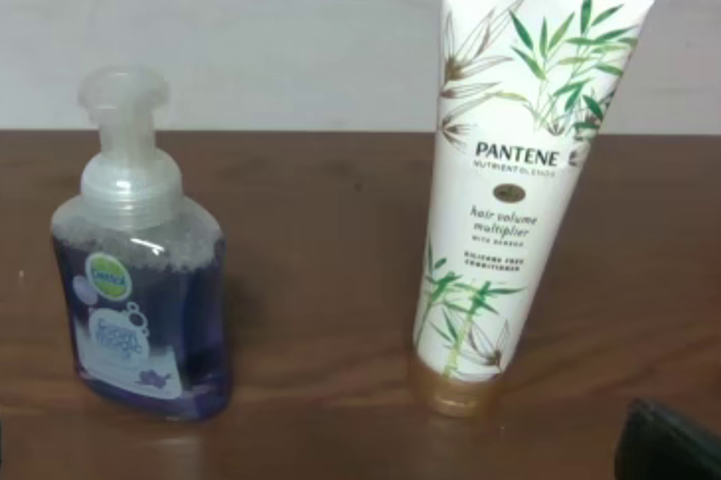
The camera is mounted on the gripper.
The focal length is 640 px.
**Question:** Calling sorted(objects, key=lambda o: o.y) on pixel coordinates with y pointing down, which is last, the bottle near <137, 238> or the Pantene tube?
**Answer:** The bottle

**Question:** Shove the bottle near <137, 238> away from the Pantene tube: does it go left or right in this picture?
**Answer:** Left

**Question:** If a tool must reach the bottle near <137, 238> from the side not facing the Pantene tube, is that left or right, from the camera's view?
**Answer:** Left

**Question:** If this photo were turned upside down, which would then appear lower in it: the bottle near <137, 238> or the Pantene tube?
**Answer:** The Pantene tube

